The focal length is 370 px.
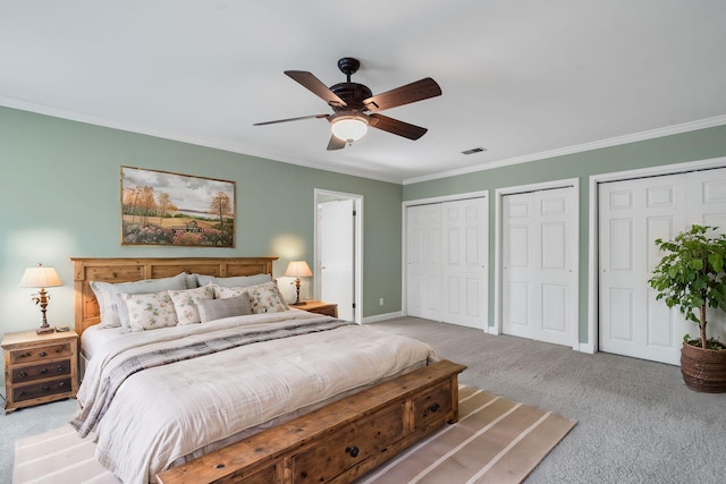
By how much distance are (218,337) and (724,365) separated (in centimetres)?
417

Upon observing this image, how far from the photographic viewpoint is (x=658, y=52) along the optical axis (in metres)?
2.36

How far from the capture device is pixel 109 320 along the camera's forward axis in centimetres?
318

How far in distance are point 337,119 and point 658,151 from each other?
143 inches

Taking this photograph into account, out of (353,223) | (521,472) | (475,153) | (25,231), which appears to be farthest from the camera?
(353,223)

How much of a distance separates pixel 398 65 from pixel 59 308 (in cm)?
359

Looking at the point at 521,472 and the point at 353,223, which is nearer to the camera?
the point at 521,472

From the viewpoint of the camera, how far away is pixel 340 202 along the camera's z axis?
20.1 feet

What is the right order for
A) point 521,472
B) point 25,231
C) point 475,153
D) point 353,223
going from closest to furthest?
point 521,472 < point 25,231 < point 475,153 < point 353,223

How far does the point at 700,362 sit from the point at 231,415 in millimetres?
3845

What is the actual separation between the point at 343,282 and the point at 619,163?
13.3 ft

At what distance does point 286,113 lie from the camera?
3381mm

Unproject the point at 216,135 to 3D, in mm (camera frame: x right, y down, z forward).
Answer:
(-1629, -1182, 4051)

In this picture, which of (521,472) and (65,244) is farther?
(65,244)

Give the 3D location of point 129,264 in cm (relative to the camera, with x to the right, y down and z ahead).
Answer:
(-232, 23, 364)

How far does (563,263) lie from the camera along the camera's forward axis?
4688 millimetres

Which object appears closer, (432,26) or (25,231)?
(432,26)

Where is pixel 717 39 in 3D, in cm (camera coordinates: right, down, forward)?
(213, -122, 220)

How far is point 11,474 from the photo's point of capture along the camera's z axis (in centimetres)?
206

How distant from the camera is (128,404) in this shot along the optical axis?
180cm

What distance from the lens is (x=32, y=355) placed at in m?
2.87

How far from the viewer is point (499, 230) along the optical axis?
5281mm

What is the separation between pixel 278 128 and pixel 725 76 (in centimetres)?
371
